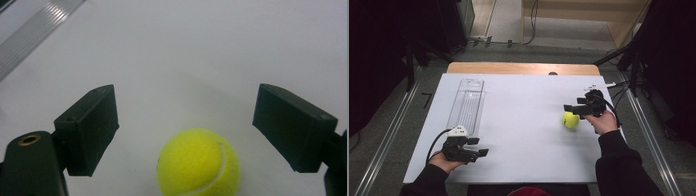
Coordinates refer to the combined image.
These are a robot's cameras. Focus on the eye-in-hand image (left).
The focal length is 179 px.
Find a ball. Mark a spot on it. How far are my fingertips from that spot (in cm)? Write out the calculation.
Where the fingertips would meet: at (187, 108), depth: about 11.2 cm
Ball: at (199, 162), depth: about 11.9 cm
Forward = object depth - fingertip depth = 11.9 - 11.2 = 0.7 cm
Right of the fingertips: about 0.9 cm
Down from the fingertips: about 3.7 cm
Total distance = sqrt(forward^2 + right^2 + down^2) = sqrt(0.7^2 + 0.9^2 + 3.7^2) = 3.9 cm
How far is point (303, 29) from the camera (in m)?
0.21
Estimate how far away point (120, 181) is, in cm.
18.9
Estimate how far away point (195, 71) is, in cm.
22.7
